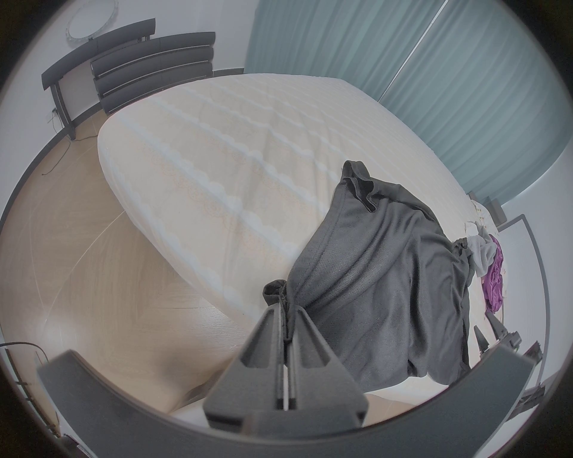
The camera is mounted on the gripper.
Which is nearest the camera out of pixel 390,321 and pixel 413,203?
pixel 390,321

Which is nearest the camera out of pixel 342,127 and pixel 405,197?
pixel 405,197

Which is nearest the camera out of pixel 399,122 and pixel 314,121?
pixel 314,121

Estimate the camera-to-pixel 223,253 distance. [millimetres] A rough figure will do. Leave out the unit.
144

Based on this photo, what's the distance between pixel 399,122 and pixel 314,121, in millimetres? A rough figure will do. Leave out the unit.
966

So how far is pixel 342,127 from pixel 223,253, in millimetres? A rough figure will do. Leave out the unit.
405

